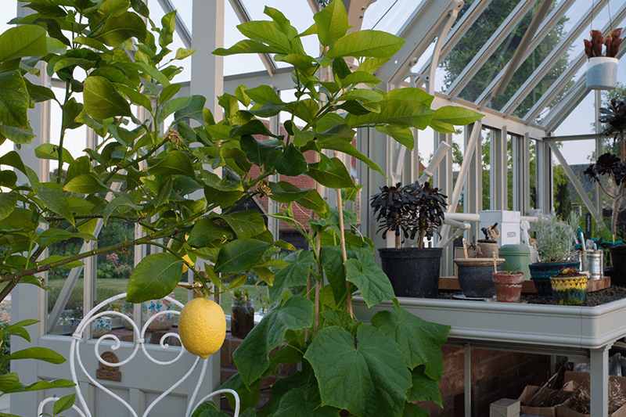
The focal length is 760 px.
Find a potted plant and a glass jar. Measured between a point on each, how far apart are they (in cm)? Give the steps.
Potted plant: pixel (411, 224), depth: about 246.8 cm
Glass jar: pixel (242, 318), depth: about 264.1 cm
Offset across the image: about 65.4 cm
Depth offset = 264.1 - 246.8 = 17.3 cm
Total distance = sqrt(offset across the image^2 + depth offset^2) = sqrt(65.4^2 + 17.3^2) = 67.6 cm
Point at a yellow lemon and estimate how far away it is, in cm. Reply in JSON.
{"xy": [202, 327], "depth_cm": 129.4}
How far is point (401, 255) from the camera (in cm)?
238.6
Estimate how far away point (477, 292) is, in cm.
236.1
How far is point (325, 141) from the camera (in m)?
1.224
